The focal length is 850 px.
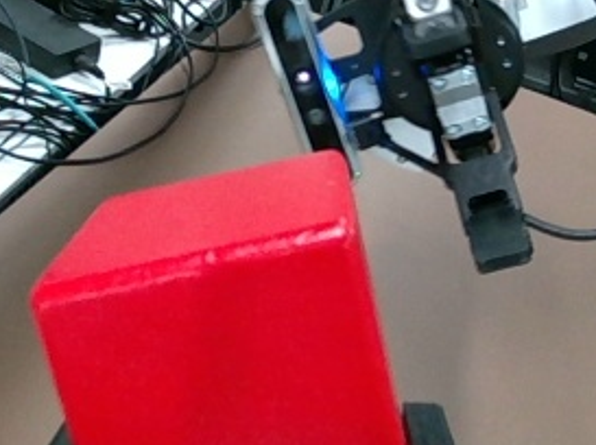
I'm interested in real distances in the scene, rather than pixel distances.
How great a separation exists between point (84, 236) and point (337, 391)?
5.0cm

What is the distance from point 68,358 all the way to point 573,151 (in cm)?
119.6

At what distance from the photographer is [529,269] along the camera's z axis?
95.9 centimetres

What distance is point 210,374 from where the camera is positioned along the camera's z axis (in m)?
0.126

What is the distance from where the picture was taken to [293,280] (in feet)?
0.402

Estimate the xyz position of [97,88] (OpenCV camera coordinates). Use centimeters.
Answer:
(-25.1, -16.9, 105.1)

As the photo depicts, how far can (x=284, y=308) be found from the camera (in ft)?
0.405

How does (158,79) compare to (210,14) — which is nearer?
(158,79)

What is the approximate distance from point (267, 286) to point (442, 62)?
0.326m

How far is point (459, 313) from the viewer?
34.18 inches

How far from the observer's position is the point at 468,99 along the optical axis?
1.404ft

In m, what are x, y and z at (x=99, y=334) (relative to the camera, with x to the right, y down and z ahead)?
(-0.029, 0.016, 0.125)

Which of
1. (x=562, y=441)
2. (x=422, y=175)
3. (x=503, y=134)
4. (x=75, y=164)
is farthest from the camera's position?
(x=422, y=175)

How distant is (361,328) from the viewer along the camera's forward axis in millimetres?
126

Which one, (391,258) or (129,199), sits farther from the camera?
(391,258)

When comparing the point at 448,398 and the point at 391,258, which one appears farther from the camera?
the point at 391,258

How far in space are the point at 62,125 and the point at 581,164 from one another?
721mm

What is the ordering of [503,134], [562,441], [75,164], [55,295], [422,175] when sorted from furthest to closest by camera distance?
[422,175] → [75,164] → [562,441] → [503,134] → [55,295]

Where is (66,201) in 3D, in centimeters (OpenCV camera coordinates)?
(-23.3, -2.3, 86.1)

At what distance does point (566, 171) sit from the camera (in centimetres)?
117.7

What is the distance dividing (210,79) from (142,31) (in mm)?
142

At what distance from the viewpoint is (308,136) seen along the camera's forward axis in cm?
44.8

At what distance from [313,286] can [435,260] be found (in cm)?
82.2
